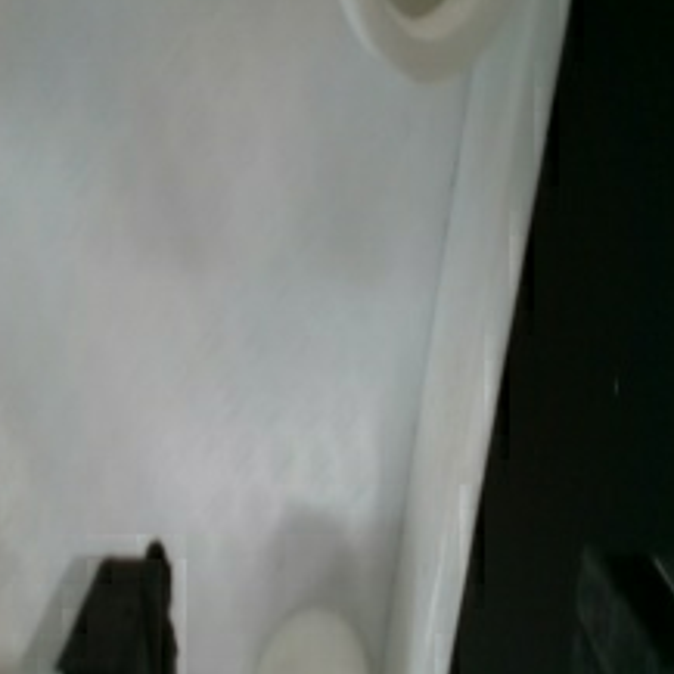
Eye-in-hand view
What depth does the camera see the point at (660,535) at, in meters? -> Around 0.158 meters.
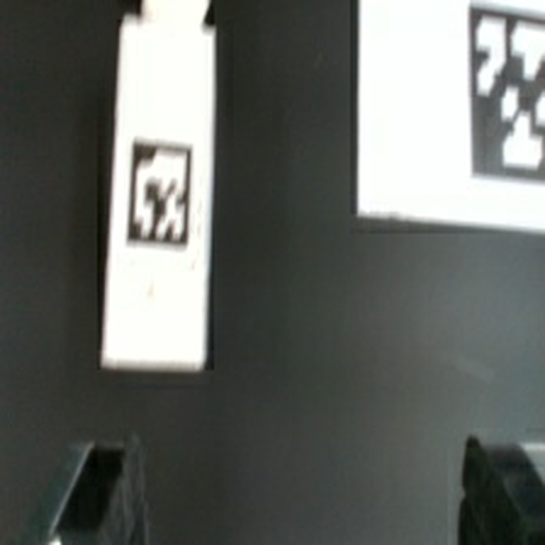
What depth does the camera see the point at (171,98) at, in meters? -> Around 0.128 meters.
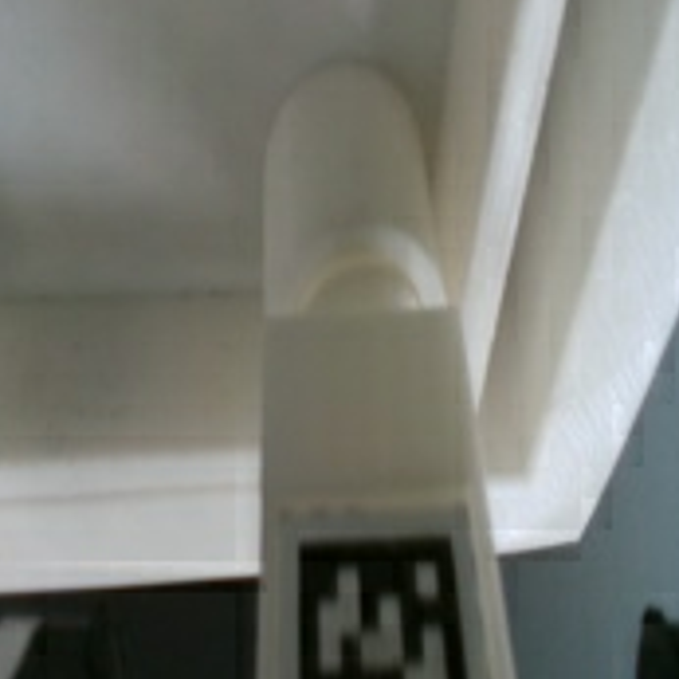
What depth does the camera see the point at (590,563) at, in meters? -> Around 0.218 meters.
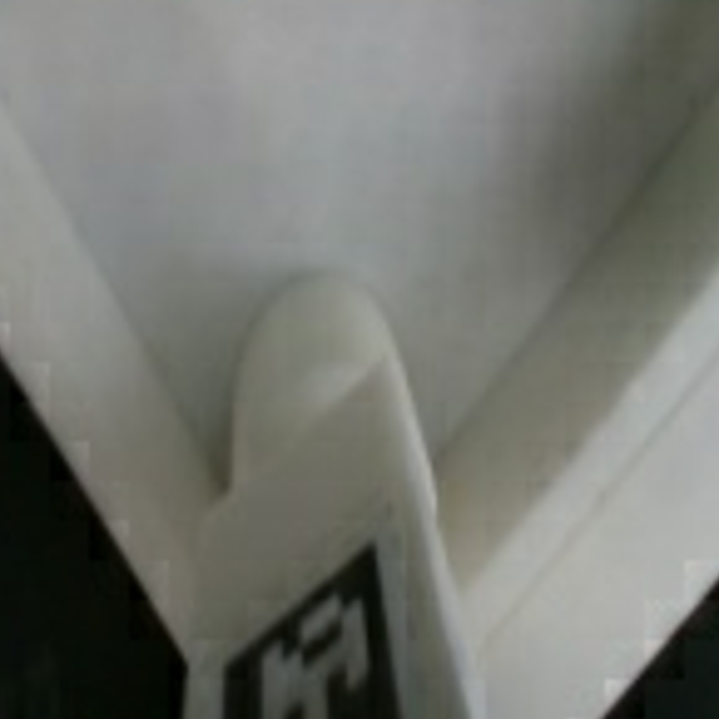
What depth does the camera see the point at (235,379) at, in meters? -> Around 0.144 meters.
